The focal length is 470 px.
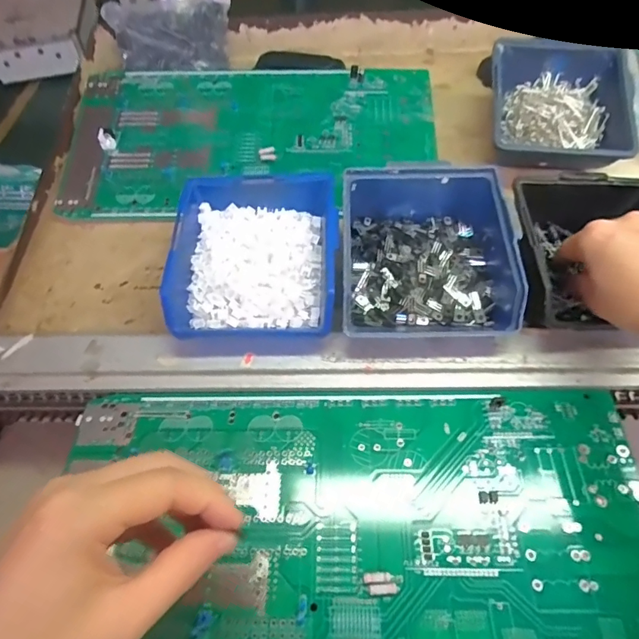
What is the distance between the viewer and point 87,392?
34.3 cm

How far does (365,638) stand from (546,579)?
0.341 feet

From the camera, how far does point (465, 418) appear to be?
0.314 meters

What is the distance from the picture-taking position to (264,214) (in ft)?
1.257

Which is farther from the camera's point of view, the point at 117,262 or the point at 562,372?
the point at 117,262

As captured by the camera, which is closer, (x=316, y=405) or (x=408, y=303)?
(x=316, y=405)

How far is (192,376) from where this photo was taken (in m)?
0.342

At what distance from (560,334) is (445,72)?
36.4cm

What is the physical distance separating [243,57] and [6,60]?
163.5 centimetres

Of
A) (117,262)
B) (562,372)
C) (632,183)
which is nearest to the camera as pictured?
(562,372)

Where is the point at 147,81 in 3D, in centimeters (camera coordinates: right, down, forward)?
(-17.6, -24.5, 48.0)

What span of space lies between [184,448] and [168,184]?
9.86 inches

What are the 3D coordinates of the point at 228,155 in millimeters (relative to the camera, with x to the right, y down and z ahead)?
(-87, -157, 447)

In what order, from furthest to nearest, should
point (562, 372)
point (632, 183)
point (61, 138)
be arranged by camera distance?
point (61, 138), point (632, 183), point (562, 372)

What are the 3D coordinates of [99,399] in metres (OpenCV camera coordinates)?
(-0.159, 0.058, 0.339)

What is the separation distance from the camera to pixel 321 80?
47.9 cm

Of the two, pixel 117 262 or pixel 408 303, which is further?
pixel 117 262

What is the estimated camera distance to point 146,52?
19.62 inches

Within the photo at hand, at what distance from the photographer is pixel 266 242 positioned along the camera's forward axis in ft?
1.192

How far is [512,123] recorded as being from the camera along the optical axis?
44.0cm

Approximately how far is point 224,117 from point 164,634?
0.426 metres

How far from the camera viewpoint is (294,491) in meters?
0.292

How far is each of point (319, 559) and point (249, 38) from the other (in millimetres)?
546
